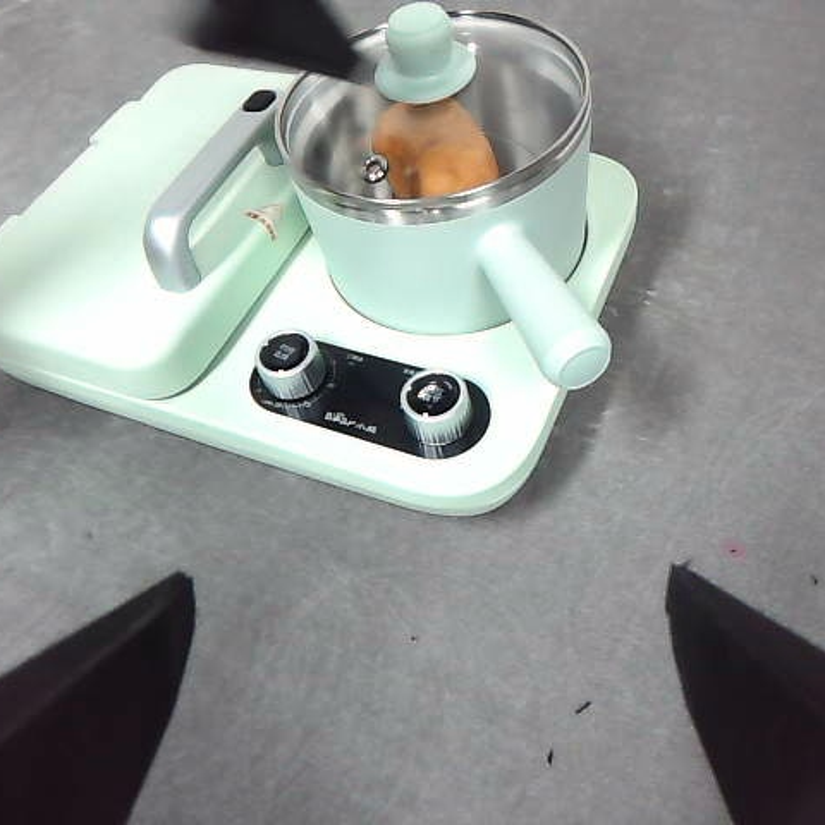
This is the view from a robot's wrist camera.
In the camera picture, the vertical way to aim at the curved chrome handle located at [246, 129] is up.
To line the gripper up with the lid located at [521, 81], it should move 4.9 cm right and 8.6 cm up.
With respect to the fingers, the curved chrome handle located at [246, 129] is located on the left.
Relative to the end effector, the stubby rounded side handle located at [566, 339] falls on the right.
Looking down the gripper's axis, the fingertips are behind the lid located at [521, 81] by 34.8 cm.
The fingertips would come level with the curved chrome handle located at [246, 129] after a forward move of 35.2 cm.
